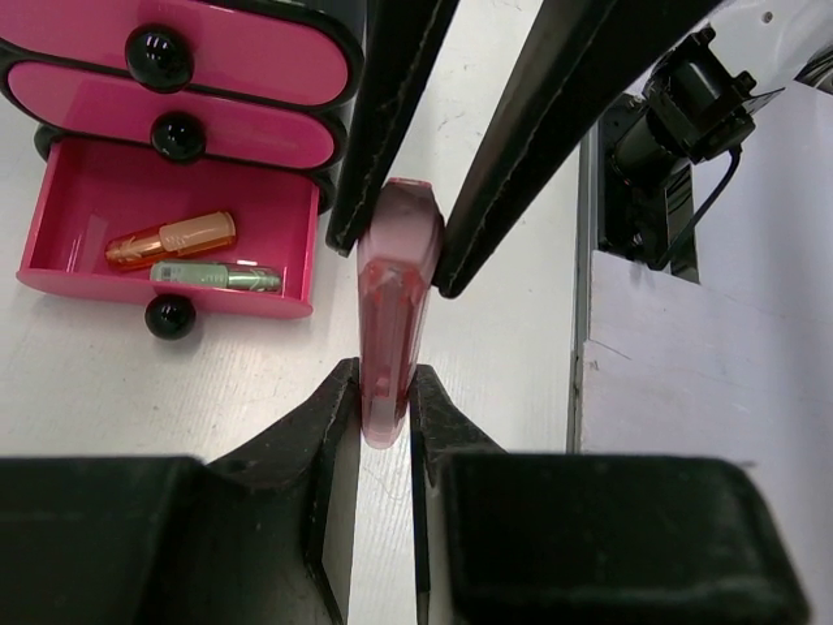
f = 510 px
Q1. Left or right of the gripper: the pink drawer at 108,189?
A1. left

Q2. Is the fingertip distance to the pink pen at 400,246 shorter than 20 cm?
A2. yes

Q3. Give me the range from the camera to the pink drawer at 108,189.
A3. about 35.8 cm

